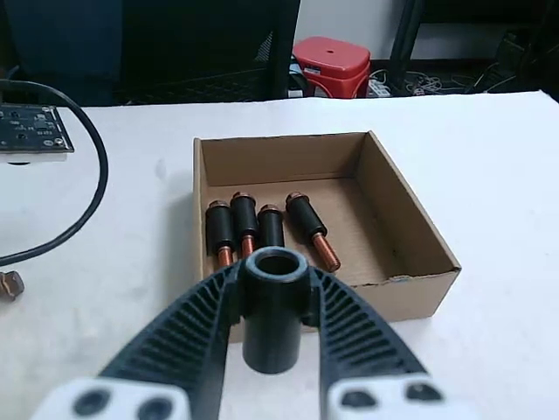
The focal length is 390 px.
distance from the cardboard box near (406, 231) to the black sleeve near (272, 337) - 17.8 cm.
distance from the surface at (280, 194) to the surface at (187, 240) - 8.8 cm.
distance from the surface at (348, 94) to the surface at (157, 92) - 86.8 cm.
